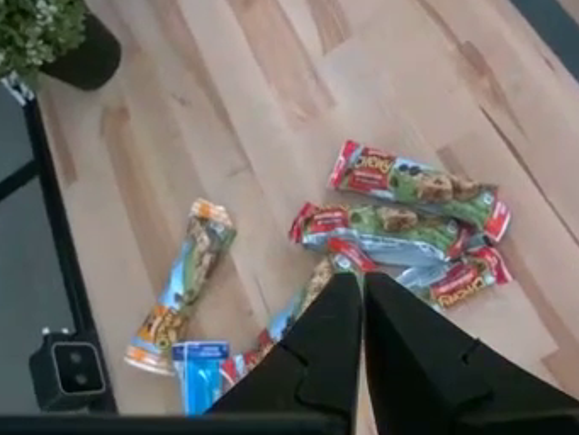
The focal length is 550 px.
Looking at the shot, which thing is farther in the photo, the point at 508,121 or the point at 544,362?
the point at 508,121

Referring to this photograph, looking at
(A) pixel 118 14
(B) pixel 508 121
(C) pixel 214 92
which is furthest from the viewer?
(A) pixel 118 14

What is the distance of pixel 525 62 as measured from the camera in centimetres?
38.5

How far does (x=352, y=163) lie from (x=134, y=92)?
0.248m

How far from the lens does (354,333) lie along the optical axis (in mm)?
78

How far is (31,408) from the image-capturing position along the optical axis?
1559mm

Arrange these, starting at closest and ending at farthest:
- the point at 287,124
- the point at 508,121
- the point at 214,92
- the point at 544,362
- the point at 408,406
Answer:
the point at 408,406 → the point at 544,362 → the point at 508,121 → the point at 287,124 → the point at 214,92

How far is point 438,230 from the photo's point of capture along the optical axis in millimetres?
360

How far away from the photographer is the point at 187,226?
0.449m

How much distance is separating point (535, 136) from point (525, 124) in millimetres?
11

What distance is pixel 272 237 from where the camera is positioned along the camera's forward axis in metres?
0.434

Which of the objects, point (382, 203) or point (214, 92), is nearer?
point (382, 203)

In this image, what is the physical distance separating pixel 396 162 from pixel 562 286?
13.5 centimetres

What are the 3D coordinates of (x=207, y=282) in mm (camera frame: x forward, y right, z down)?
(448, -64, 52)

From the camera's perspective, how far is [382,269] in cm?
38.6

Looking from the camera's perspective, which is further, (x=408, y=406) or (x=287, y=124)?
(x=287, y=124)

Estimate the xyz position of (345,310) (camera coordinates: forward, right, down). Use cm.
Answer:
(8.6, 0.9, 1.4)

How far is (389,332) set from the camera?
0.273 ft

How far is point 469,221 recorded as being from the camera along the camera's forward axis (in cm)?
35.6

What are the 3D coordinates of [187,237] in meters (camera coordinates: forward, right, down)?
(0.443, -0.079, 0.015)

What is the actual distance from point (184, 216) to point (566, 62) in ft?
1.044

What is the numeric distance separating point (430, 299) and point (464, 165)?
3.98 inches

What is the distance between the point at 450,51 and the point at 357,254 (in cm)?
17.0
